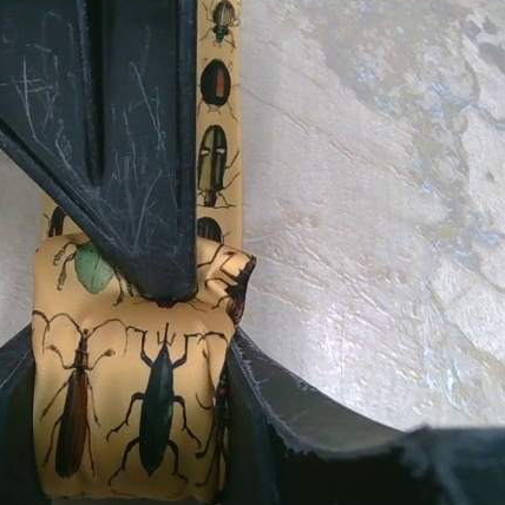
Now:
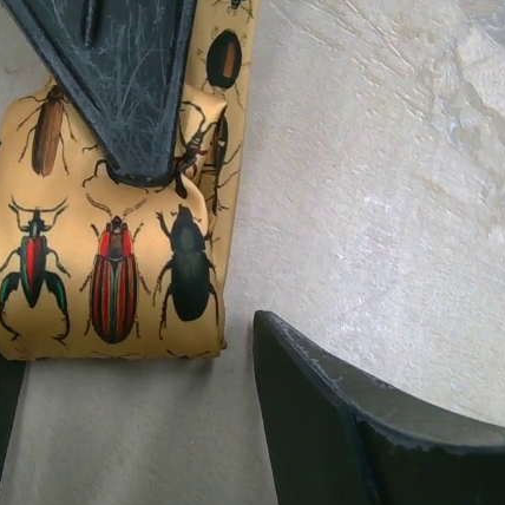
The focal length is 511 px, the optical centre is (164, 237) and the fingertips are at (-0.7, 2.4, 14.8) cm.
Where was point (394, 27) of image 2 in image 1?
[362, 271]
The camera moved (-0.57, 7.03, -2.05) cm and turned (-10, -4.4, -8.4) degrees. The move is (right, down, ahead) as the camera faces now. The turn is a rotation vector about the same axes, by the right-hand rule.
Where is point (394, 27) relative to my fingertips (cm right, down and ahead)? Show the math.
In image 1: (362, 271)
Lens distortion: small
Corrected for the turn = (362, 271) rotated by (10, 4.4, 8.4) degrees = (407, 214)
Parallax in y = 214 - 27 = 187 px
Pixels from centre = 214 - 237 = -23 px
Depth = (focal length * move down - pixels from centre * move ahead) / parallax = (511 * 7.03 - (-23) * (-2.05)) / 187 = (3592.33 - 47.15) / 187 = 3545.18 / 187 = 19.0 cm
Right of the camera = (x - centre x) * depth / focal length = (394 - 164) * 19.0 / 511 = 8.6 cm
Down from the camera = (y - centre y) * depth / focal length = (27 - 237) * 19.0 / 511 = -7.8 cm
Offset = (right, down, depth) - fingertips = (8.6, -7.8, 19.0) - (-0.7, 2.4, 14.8) = (9.3, -10.2, 4.2) cm
Between the fingers? no
